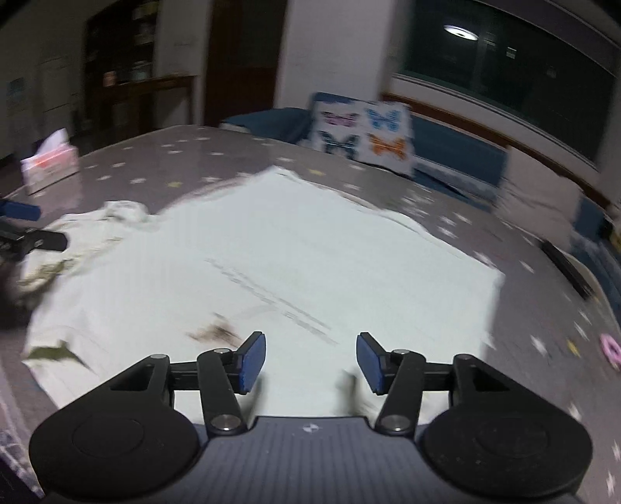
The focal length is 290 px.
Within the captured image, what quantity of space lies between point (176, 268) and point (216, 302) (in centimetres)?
6.3

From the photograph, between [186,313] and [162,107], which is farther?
[162,107]

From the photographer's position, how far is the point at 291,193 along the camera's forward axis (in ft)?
1.360

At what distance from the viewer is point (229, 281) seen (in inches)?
10.03

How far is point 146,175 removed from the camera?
42.2 centimetres

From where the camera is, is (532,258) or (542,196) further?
(542,196)

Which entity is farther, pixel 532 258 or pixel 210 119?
pixel 210 119

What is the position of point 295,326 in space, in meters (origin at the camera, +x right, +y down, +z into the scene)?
(-0.013, 0.046, 0.225)

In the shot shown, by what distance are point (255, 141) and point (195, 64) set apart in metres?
2.520

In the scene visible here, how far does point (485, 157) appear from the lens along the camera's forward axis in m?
1.468

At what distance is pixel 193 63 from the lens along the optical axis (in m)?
2.152

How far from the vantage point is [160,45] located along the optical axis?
2147 millimetres

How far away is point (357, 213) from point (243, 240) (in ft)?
0.549

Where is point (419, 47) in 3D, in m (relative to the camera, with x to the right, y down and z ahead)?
(0.981, -1.994, 1.878)

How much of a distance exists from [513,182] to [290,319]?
1.756 m

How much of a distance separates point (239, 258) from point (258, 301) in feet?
0.204

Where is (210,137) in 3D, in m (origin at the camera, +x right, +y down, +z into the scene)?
(-0.252, -0.327, 0.632)

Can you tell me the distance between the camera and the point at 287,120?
5.507 feet

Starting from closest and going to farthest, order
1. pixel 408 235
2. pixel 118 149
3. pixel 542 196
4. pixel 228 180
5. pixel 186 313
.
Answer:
pixel 186 313
pixel 408 235
pixel 228 180
pixel 118 149
pixel 542 196

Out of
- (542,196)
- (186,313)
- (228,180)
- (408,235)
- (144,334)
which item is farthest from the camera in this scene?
(542,196)

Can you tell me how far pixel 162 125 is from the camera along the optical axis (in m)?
2.725

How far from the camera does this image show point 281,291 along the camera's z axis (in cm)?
25.4

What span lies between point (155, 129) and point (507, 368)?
3789 millimetres
